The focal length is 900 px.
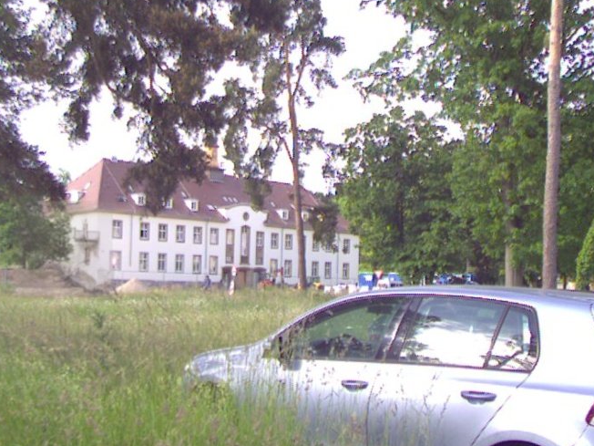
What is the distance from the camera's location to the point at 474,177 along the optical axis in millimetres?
55873

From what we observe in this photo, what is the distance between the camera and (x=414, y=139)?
79469 mm

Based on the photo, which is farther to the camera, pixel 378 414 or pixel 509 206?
pixel 509 206

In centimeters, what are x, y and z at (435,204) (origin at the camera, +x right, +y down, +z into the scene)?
(1203, -141, 7965)

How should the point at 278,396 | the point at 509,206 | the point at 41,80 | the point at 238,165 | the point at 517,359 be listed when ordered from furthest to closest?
the point at 238,165
the point at 509,206
the point at 41,80
the point at 517,359
the point at 278,396

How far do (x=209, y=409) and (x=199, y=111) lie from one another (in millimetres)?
5646

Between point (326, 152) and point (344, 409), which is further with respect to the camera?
point (326, 152)

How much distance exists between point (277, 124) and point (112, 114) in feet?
175

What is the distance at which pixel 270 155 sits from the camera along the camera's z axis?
65589mm

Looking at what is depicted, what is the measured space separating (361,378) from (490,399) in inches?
30.0

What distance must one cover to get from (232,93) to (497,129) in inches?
1788

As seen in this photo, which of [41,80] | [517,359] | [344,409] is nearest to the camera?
[517,359]

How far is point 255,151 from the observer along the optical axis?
208ft

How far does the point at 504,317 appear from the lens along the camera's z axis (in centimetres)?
548

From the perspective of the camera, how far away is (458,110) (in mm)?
53806

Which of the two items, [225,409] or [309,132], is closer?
[225,409]

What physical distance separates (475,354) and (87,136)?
898 centimetres

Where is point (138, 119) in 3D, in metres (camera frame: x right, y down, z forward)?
(-1.96, -1.22, 11.17)

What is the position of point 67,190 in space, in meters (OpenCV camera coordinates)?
(-2.89, -0.39, 11.33)

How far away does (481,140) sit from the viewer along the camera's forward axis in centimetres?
5545

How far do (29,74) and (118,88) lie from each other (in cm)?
328

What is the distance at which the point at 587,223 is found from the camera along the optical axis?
2148 inches

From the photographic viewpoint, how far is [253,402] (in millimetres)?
4321
